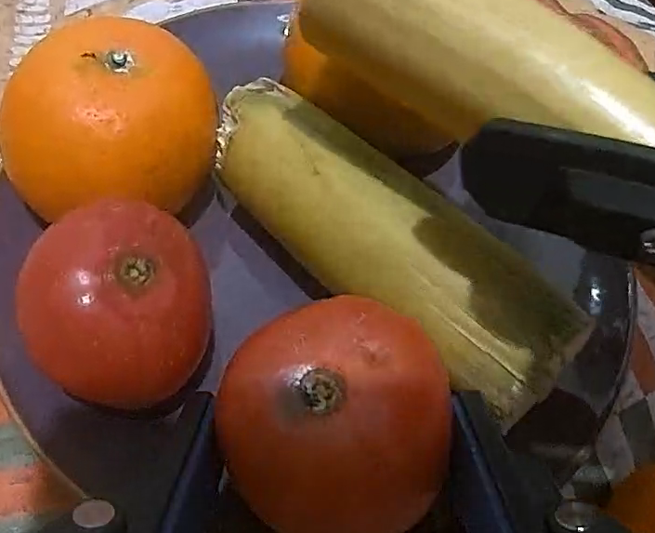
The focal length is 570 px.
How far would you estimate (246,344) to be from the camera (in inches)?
4.27

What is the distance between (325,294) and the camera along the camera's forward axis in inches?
6.32

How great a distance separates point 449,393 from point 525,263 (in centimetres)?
3.9

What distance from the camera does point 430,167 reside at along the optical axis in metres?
0.182

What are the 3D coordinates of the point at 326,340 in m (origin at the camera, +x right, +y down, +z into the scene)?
(0.000, 0.013, 0.102)

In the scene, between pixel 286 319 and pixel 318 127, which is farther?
pixel 318 127

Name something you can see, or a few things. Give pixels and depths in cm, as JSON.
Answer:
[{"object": "red fruit", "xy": [114, 303], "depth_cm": 10.9}, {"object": "dark round plate", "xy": [263, 294], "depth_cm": 15.7}]

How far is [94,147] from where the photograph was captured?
5.01 inches

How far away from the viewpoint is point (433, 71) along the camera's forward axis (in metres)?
0.099

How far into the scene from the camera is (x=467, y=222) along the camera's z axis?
13.3 cm

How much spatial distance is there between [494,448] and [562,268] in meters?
0.091

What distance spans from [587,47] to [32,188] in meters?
0.131

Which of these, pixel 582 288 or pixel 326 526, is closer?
pixel 326 526

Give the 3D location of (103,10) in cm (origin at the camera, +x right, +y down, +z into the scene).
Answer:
(-9.4, -10.6, 20.8)

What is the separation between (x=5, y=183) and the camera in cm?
14.9

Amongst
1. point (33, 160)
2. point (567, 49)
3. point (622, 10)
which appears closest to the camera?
point (567, 49)

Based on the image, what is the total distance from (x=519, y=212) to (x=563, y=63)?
0.092ft

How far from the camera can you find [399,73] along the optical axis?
4.06 inches
